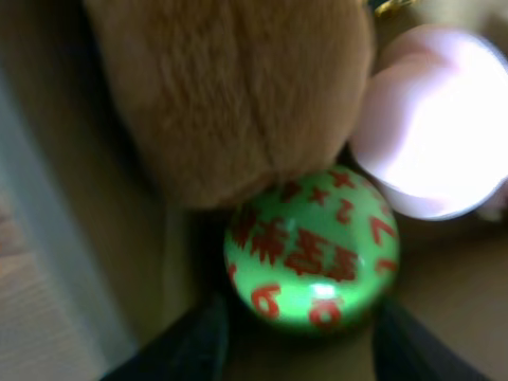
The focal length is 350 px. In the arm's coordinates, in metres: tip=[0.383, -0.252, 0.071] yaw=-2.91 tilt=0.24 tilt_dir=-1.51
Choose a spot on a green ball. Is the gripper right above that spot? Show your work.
Green ball: at (312, 238)
Going straight down, the gripper lands at: (288, 297)
Error right in the picture: about 0.007 m
Error up in the picture: about 0.018 m
Picture right, in the arm's axes = (cos(yaw), sin(yaw)) = (cos(-2.91), sin(-2.91)) = (-0.973, -0.230)
Picture up, in the arm's axes = (-sin(yaw), cos(yaw)) = (0.230, -0.973)
Move = error right * picture right + error up * picture up = 0.007 * (-0.973, -0.230) + 0.018 * (0.230, -0.973) = (-0.003, -0.019) m
Goal = tip + move = (0.383, -0.252) + (-0.003, -0.019) = (0.380, -0.271) m
Length of the move = sqrt((-0.003)^2 + (-0.019)^2) = 0.019 m
Lined up (within 0.02 m)? 0.019 < 0.02, so yes
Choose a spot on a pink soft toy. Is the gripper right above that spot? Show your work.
Pink soft toy: at (484, 131)
Going straight down, the gripper lands at: (288, 297)
Error right in the picture: about 0.060 m
Error up in the picture: about 0.049 m
Picture right, in the arm's axes = (cos(yaw), sin(yaw)) = (cos(-2.91), sin(-2.91)) = (-0.973, -0.230)
Picture up, in the arm's axes = (-sin(yaw), cos(yaw)) = (0.230, -0.973)
Move = error right * picture right + error up * picture up = 0.060 * (-0.973, -0.230) + 0.049 * (0.230, -0.973) = (-0.047, -0.061) m
Goal = tip + move = (0.383, -0.252) + (-0.047, -0.061) = (0.336, -0.313) m
Length of the move = sqrt((-0.047)^2 + (-0.061)^2) = 0.077 m
Lined up (within 0.02 m)? 0.077 >= 0.02, so no
